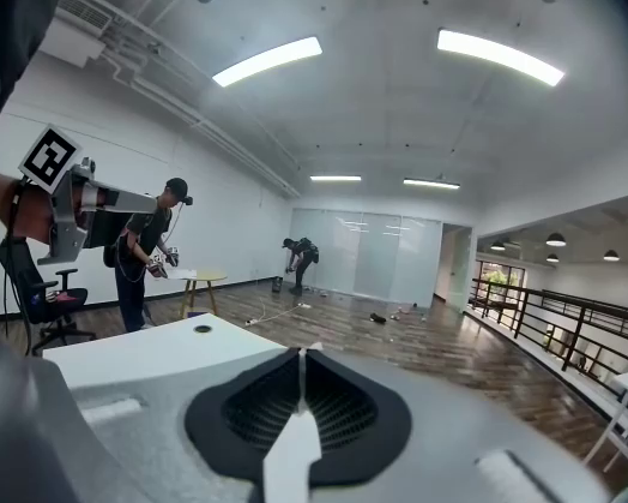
Is it more than 6.9 m from the camera to the spot at (275, 167)?
=> no
Which is nearer in depth, the spot at (236, 216) or the spot at (265, 335)? Reply in plain English.
=> the spot at (265, 335)
Based on this photo, what's the distance between the spot at (275, 167) and the spot at (305, 142)? Round it. Reply in plain English.
=> My estimate is 1.0 m.
need distance the spot at (374, 186) to the spot at (374, 204)
Round it. Reply in plain English.
=> Roughly 0.5 m in a straight line.
Compare the depth of the spot at (374, 186) and the spot at (233, 357); which is closer to the camera? Reply in plain English.
=> Closer: the spot at (233, 357)
Tell me the distance between the camera and the spot at (374, 204). Round it. Reply in plain English.
=> 4.7 m.
